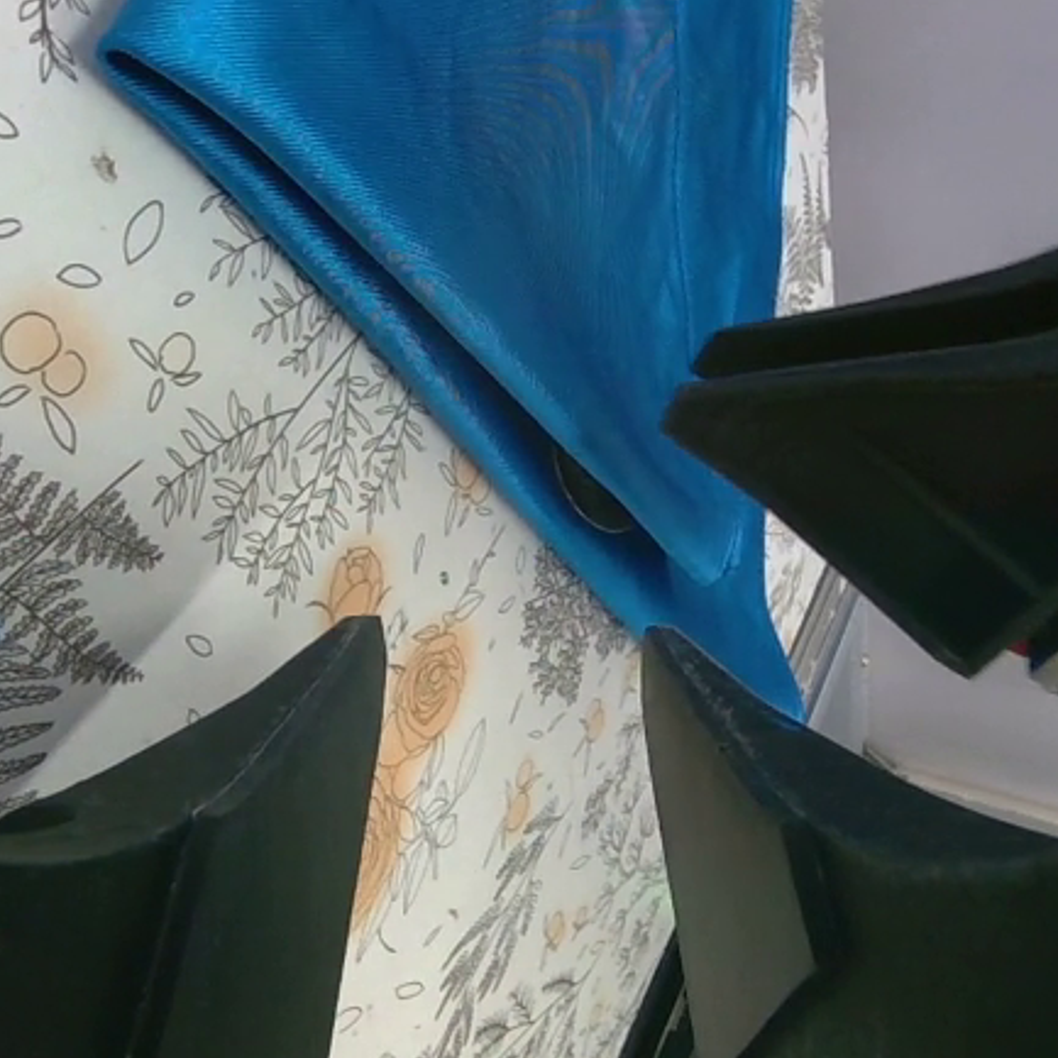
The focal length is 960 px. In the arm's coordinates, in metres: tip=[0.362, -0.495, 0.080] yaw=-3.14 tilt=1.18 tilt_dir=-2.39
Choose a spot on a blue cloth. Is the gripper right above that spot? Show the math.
Blue cloth: at (507, 138)
Going straight down, the gripper lands at: (267, 597)
Gap right in the picture ≈ 0.065 m
Gap up in the picture ≈ 0.089 m
Picture right, in the arm's axes = (cos(yaw), sin(yaw)) = (cos(-3.14), sin(-3.14)) = (-1.000, -0.002)
Picture up, in the arm's axes = (-sin(yaw), cos(yaw)) = (0.002, -1.000)
Move = gap right · picture right + gap up · picture up = 0.065 · (-1.000, -0.002) + 0.089 · (0.002, -1.000) = (-0.065, -0.089) m
Goal = tip + move = (0.362, -0.495) + (-0.065, -0.089) = (0.297, -0.584) m
Length of the move = √((-0.065)² + (-0.089)²) = 0.110 m
Lined up (within 0.02 m)? 0.110 ≥ 0.02, so no
